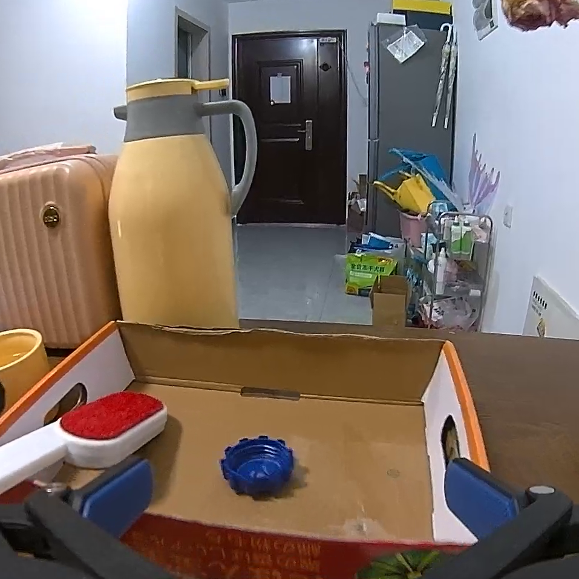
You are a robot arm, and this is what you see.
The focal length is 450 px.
[request] Would you mind estimating how wide the blue bottle cap near (260, 463) is? No need to be exact.
[reply] Roughly 54 mm
[request] Out of the lint brush near (112, 412) and the open cardboard box near (100, 360), which one is the farther away?
[reply] The open cardboard box
[request] How far from the open cardboard box near (100, 360) is the blue bottle cap near (260, 463)? No need to be exact.
[reply] Roughly 195 mm
[request] camera to the blue bottle cap near (260, 463) distance pls
No need to be exact.
[reply] Roughly 330 mm
